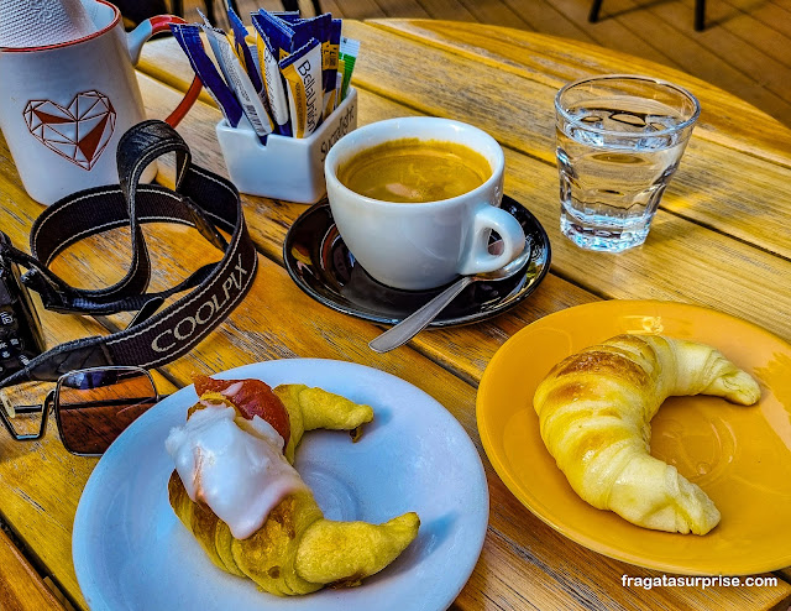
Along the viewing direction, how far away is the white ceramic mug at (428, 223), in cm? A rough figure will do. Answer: 60 cm
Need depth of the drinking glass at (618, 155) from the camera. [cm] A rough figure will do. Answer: 64 cm
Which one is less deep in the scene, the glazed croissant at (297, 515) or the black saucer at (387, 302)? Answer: The glazed croissant
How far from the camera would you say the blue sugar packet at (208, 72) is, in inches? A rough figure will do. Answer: 27 in
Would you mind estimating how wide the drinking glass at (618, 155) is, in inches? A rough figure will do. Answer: 3 in
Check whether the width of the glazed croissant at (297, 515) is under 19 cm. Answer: Yes
